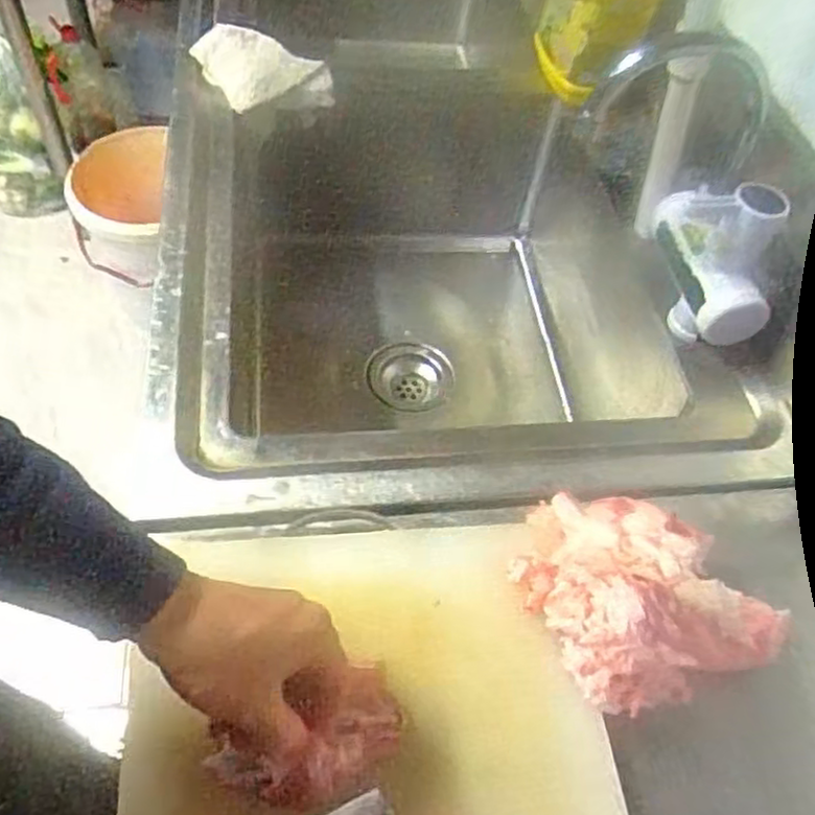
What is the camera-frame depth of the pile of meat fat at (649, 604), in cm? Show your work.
Edges: (555, 494), (746, 669)
Actual size across the view ~ 17.7 cm
Size in pixels = sqrt((746 - 555)**2 + (669 - 494)**2) = 259 px
Focal length ~ 740 px
Depth = focal length * actual size / size in pixels = 740 * 17.7 / 259 = 50.6 cm
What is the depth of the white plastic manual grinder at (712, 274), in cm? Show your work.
Edges: (742, 183), (741, 343)
Actual size across the view ~ 14.6 cm
Size in pixels = sqrt((742 - 741)**2 + (343 - 183)**2) = 160 px
Depth = focal length * actual size / size in pixels = 740 * 14.6 / 160 = 67.5 cm
